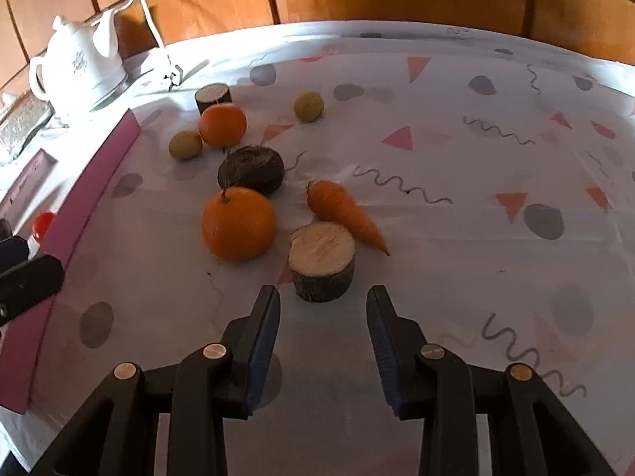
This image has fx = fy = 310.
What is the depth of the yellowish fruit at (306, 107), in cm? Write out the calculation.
Real size ≈ 2.6 cm
Endpoints: (295, 114), (322, 99)
Size in the image = sqrt((322 - 295)^2 + (114 - 99)^2) = 31 px
Depth = focal length * real size / size in the image = 310 * 2.6 / 31 = 26.0 cm
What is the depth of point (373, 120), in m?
0.242
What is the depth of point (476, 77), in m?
0.263
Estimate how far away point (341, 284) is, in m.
0.135
